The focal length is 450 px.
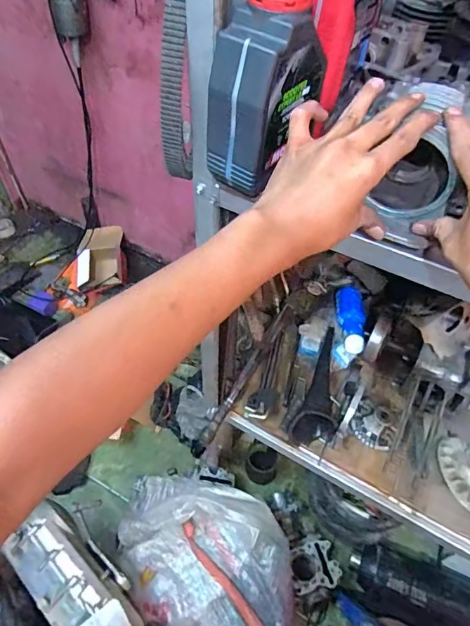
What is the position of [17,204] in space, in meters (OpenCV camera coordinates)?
(-0.945, -0.473, 1.831)

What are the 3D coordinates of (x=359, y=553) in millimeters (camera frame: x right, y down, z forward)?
(309, 598, 1225)

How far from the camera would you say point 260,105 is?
0.36m

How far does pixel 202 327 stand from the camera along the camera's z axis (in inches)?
12.35

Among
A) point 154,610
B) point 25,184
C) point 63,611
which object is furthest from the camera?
point 25,184

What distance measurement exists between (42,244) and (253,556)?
146.4cm

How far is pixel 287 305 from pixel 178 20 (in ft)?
2.53

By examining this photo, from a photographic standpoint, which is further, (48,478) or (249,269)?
(249,269)

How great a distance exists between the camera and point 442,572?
111.5 centimetres

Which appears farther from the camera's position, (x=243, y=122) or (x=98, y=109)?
(x=98, y=109)

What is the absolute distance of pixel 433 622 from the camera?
109.8 centimetres

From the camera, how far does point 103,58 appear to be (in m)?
1.14

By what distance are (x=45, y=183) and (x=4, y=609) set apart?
56.16 inches

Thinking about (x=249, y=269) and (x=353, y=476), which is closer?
(x=249, y=269)

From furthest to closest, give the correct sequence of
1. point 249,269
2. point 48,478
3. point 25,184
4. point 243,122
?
point 25,184 → point 243,122 → point 249,269 → point 48,478

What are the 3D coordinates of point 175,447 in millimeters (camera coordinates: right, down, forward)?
(-188, 404, 1416)

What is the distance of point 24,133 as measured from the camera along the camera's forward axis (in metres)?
1.53

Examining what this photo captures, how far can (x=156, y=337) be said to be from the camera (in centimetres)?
29.3

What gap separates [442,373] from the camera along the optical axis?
2.741 ft

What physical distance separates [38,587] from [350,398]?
72.0 cm

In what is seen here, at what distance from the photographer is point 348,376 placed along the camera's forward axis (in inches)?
39.19

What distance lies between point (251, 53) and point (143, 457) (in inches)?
49.33

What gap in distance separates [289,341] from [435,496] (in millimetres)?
388
